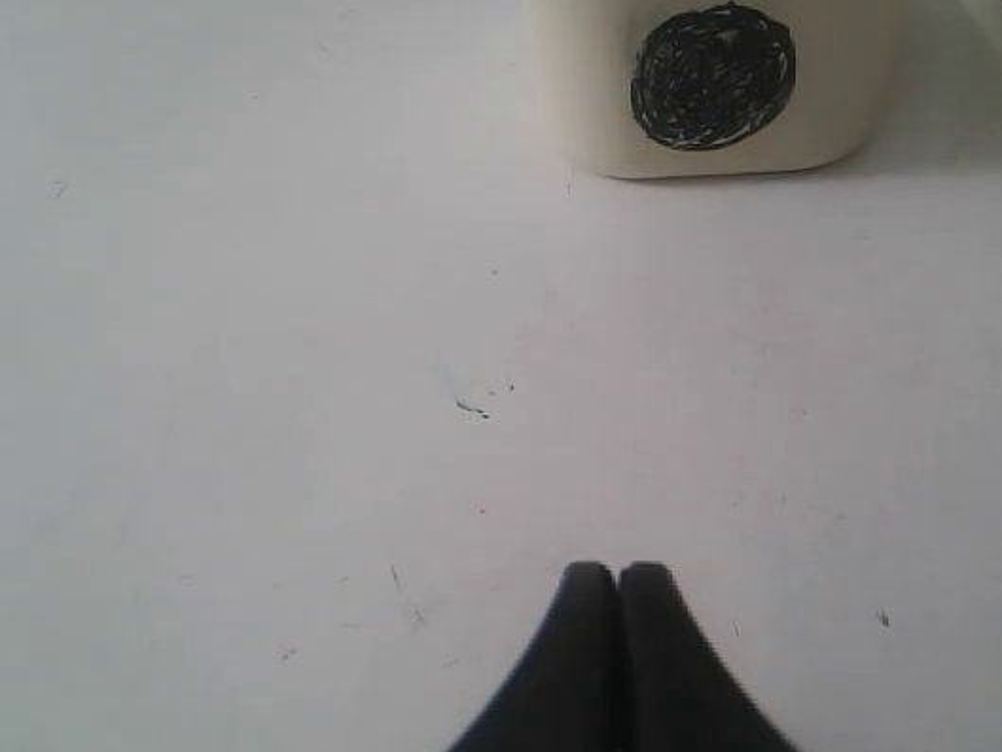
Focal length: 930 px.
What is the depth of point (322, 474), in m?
0.304
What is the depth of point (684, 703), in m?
0.083
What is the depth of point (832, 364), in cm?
33.4
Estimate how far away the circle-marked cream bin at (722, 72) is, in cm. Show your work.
Real span ≈ 14.9 cm
Opposite edges: (540, 73), (887, 73)
Apparent span = 887 − 540 = 347 px
Depth = focal length × real span / apparent span = 930 × 14.9 / 347 = 39.9 cm
